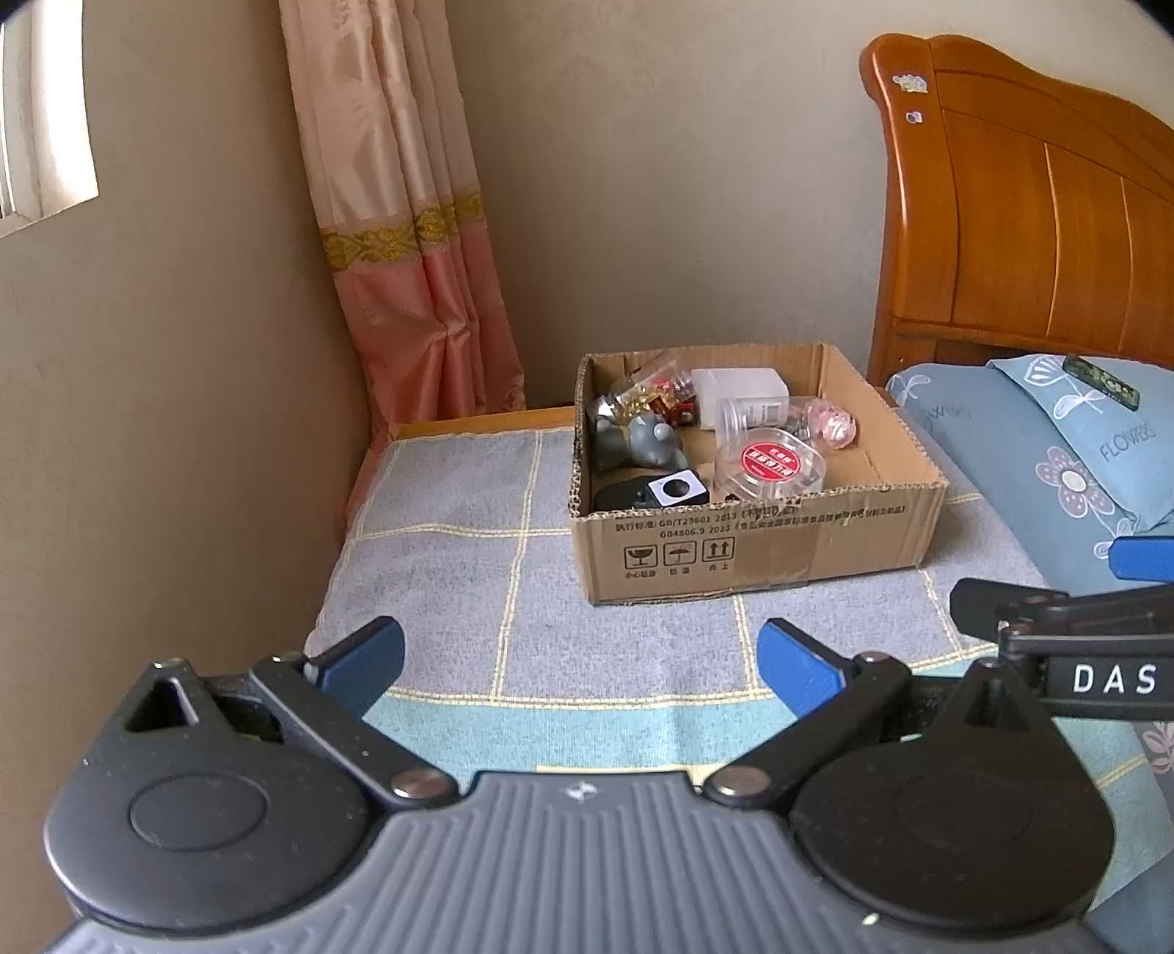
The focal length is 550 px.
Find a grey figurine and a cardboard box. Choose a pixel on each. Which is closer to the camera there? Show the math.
Grey figurine: pixel (646, 442), depth: about 42.6 cm
Cardboard box: pixel (874, 518), depth: about 31.5 cm
Compare the depths: 31.5 < 42.6
Closer: cardboard box
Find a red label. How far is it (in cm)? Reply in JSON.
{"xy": [768, 461], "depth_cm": 37.4}
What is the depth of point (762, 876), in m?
0.044
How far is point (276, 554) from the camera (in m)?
0.612
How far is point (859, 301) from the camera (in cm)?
95.5
